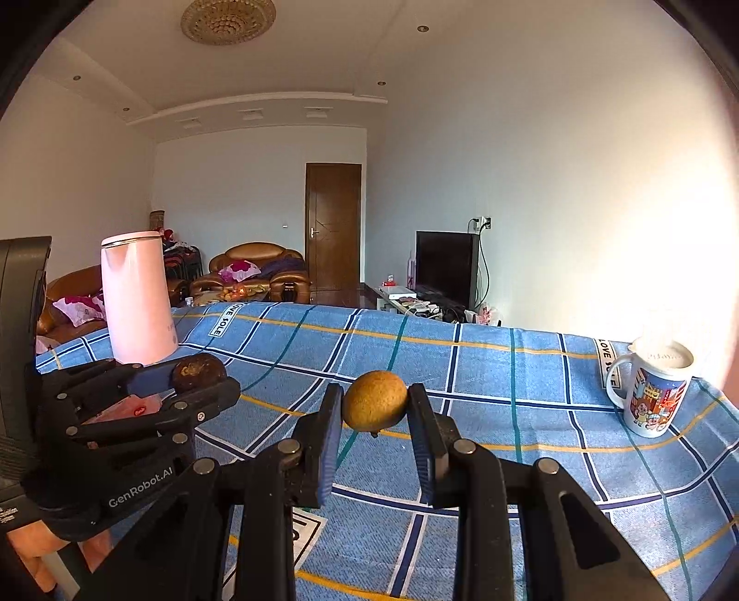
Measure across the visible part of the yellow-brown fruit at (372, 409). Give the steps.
Actual size ≈ 2.5 cm
Edges: (370, 432), (378, 370)
Apparent size = √((378 - 370)² + (432 - 370)²) = 63 px
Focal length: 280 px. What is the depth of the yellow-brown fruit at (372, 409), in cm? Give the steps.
Depth = focal length · actual size / apparent size = 280 · 2.5 / 63 = 11.1 cm
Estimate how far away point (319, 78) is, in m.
2.414
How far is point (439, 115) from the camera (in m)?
1.882
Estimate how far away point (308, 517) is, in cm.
16.0
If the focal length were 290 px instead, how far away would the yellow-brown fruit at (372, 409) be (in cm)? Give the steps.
Depth = focal length · actual size / apparent size = 290 · 2.5 / 63 = 11.5 cm
